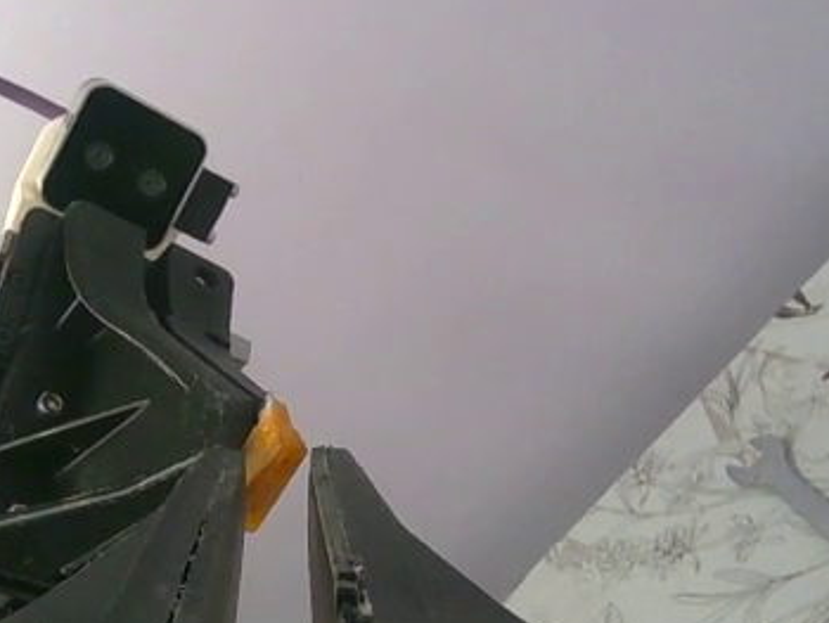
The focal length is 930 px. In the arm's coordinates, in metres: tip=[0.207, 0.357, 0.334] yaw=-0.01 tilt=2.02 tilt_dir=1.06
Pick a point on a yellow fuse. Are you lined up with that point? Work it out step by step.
Yellow fuse: pixel (275, 448)
Where the gripper would land if it went straight down: (261, 479)
Error right in the image ~ 0.004 m
Error up in the image ~ 0.004 m
Image right, in the arm's axes = (cos(yaw), sin(yaw)) = (cos(-0.01), sin(-0.01)) = (1.000, -0.010)
Image up, in the arm's axes = (-sin(yaw), cos(yaw)) = (0.010, 1.000)
Move = error right * image right + error up * image up = 0.004 * (1.000, -0.010) + 0.004 * (0.010, 1.000) = (0.004, 0.004) m
Goal = tip + move = (0.207, 0.357) + (0.004, 0.004) = (0.211, 0.361) m
Distance to move = sqrt(0.004**2 + 0.004**2) = 0.006 m
Lined up (within 0.02 m)? 0.006 < 0.02, so yes
